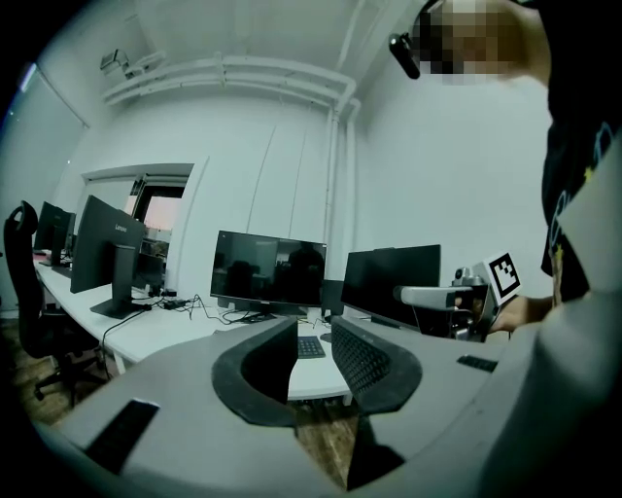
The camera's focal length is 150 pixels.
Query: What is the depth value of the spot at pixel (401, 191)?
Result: 93.3 cm.
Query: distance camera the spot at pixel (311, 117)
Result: 127.8 cm.
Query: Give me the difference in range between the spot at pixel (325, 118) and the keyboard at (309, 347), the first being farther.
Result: 83.2 cm.
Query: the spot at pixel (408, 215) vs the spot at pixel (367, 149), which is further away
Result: The spot at pixel (367, 149).
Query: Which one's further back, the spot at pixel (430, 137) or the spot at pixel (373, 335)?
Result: The spot at pixel (430, 137).
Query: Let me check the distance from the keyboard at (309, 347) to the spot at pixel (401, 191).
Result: 111.8 cm.
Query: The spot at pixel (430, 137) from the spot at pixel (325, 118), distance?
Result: 115.8 cm.
